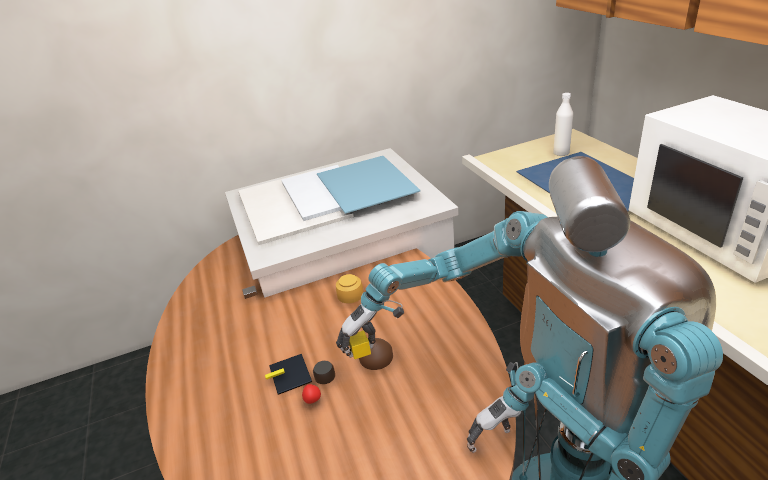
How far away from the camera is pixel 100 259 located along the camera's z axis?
8.666 feet

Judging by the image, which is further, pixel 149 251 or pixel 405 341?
pixel 149 251

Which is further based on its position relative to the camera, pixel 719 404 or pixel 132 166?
pixel 132 166

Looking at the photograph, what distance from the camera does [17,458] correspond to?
2434mm

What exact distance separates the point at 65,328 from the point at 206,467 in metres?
1.820

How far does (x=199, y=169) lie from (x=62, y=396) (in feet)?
4.630

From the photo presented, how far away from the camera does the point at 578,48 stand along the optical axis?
123.13 inches

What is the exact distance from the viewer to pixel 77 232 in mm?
2534

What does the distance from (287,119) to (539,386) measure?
1929 millimetres

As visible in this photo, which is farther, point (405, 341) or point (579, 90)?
point (579, 90)

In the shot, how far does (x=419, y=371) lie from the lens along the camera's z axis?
1597 millimetres

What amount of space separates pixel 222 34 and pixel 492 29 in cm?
143.8

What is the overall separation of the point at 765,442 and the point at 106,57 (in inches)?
110.88

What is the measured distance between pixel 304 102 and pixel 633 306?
6.731 feet

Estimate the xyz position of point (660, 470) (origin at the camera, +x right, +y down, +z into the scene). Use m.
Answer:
(0.568, 0.474, 1.066)

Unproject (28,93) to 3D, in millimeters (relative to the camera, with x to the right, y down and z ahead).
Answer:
(-1498, -617, 2186)

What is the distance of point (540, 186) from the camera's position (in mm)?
2150

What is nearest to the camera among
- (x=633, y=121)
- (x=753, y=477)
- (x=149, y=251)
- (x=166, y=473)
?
(x=166, y=473)

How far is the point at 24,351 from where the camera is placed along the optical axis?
2.723 meters

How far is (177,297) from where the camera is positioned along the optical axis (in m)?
2.045

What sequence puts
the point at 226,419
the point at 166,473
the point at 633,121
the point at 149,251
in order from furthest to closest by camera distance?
1. the point at 633,121
2. the point at 149,251
3. the point at 226,419
4. the point at 166,473

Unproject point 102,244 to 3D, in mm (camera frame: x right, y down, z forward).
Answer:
(-1416, 23, 2609)

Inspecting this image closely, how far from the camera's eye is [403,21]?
2.644m
